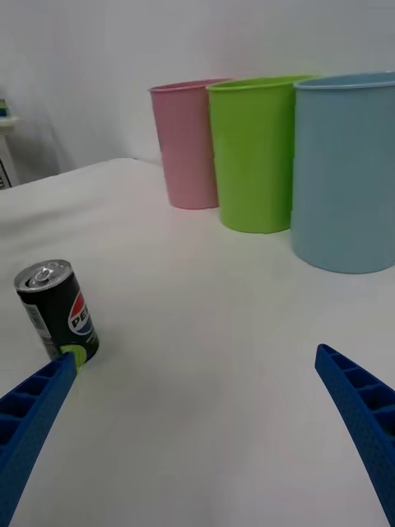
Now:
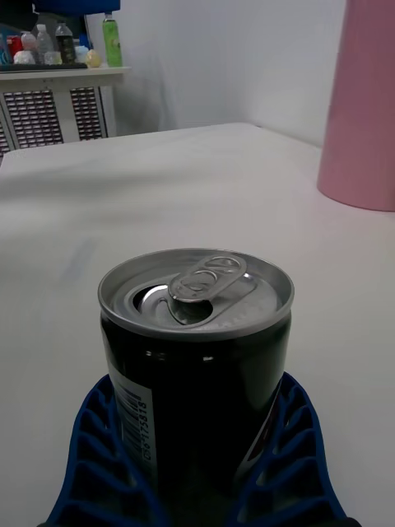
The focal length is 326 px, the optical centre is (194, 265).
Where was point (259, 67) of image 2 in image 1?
[124, 116]
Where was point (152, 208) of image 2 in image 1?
[57, 235]
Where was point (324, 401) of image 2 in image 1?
[149, 303]
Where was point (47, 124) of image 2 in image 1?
out of view
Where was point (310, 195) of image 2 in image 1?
[162, 206]
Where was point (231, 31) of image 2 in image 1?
[98, 90]
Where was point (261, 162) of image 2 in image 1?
[133, 189]
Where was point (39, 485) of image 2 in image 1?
[19, 361]
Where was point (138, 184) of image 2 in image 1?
[44, 221]
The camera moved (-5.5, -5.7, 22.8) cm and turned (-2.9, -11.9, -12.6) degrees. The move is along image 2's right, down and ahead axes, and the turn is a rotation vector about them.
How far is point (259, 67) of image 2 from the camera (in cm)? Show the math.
In image 1: (124, 116)
Lens distortion: too large to triangulate
Depth by eye ≈ 77.0 cm
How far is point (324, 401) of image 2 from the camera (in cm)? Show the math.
In image 1: (149, 303)
Lens distortion: small
Corrected for the turn = (149, 303) rotated by (2.9, 11.9, 12.6) degrees = (211, 283)
Parallax in y = 283 - 401 = -118 px
Pixels from centre = 283 - 265 = 18 px
Depth = (focal length · move down - pixels from centre · move ahead) / parallax = (326 · (-5.7) - 18 · 22.8) / (-118) = (-1858.2 - 410.4) / (-118) = -2268.6 / (-118) = 19.2 cm
